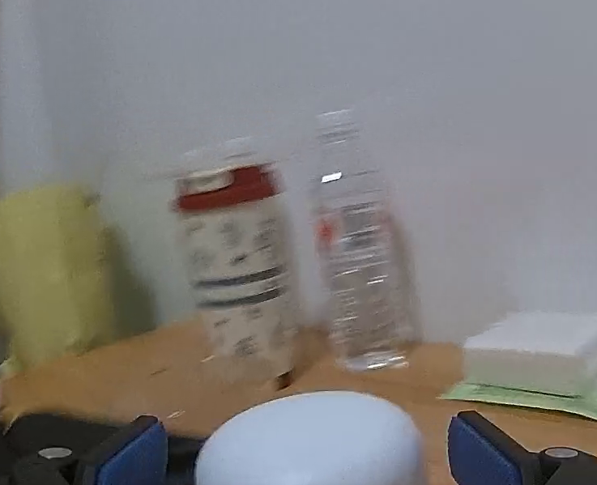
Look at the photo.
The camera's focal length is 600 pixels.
measured depth of the point at (560, 115) ... 42.1cm
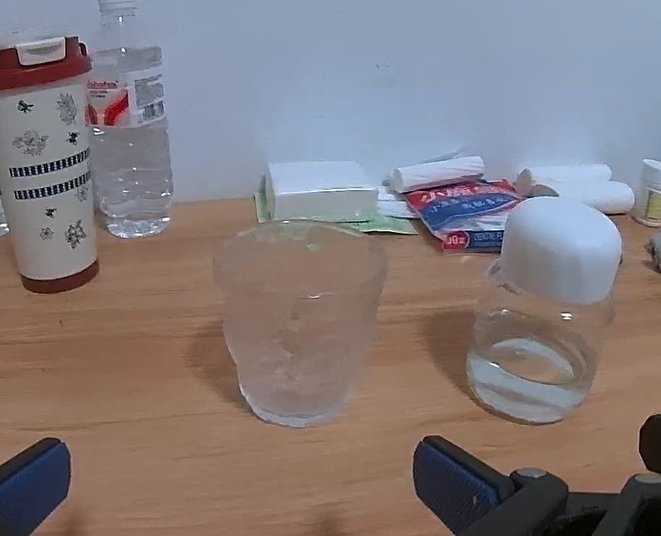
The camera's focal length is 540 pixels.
measured depth of the point at (576, 335) ... 26.8cm
